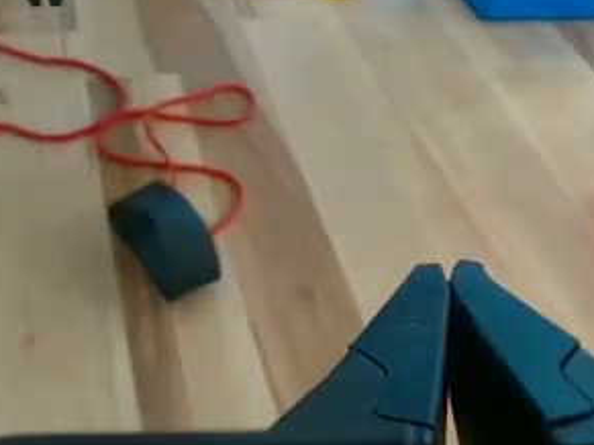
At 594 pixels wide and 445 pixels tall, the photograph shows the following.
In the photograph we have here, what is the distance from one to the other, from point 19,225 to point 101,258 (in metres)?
0.036

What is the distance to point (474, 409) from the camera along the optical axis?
82mm

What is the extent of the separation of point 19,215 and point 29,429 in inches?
3.59

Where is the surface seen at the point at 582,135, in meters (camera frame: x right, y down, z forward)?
(0.168, -0.051, 0.367)

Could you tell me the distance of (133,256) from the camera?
275 mm

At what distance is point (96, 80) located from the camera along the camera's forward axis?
34.0cm

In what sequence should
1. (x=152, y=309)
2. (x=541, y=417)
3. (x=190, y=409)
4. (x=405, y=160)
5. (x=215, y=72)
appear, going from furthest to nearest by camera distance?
(x=215, y=72) → (x=405, y=160) → (x=152, y=309) → (x=190, y=409) → (x=541, y=417)

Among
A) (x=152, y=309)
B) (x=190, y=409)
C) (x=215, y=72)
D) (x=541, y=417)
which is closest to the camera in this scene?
(x=541, y=417)

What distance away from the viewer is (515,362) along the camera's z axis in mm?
68

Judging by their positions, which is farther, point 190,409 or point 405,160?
point 405,160

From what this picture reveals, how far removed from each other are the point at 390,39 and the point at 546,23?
0.129m

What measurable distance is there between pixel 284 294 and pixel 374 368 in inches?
7.99

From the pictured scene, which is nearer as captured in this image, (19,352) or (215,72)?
(19,352)

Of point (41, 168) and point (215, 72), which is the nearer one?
point (41, 168)

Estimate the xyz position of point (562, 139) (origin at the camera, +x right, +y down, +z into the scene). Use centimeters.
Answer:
(15.2, -4.7, 36.2)

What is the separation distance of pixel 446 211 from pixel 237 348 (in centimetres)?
12.2

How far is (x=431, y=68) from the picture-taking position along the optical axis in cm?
38.9

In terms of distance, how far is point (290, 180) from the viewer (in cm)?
31.3

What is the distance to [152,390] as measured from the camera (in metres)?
0.240

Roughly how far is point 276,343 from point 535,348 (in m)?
0.191

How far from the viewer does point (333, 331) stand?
262 mm

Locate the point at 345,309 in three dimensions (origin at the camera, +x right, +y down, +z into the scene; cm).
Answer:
(2.1, 3.5, 27.0)

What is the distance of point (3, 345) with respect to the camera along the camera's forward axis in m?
0.244
